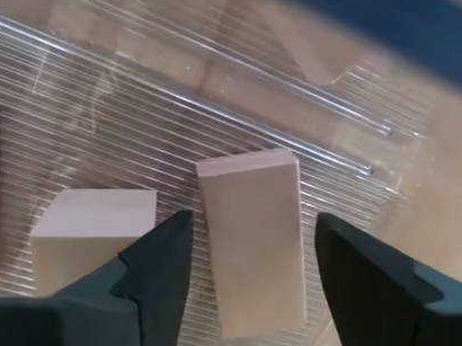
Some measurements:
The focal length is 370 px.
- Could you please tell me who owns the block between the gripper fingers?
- Can't tell from the photo
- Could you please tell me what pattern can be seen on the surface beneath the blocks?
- Thin parallel lines
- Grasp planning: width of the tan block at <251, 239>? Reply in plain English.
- A gripper closing on the tan block at <251, 239> needs an opening of about 0.028 m.
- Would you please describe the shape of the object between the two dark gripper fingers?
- It is a tall rectangular block with flat sides.
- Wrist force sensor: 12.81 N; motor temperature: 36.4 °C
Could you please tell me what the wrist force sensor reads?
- The wrist force sensor reads 12.81 N.
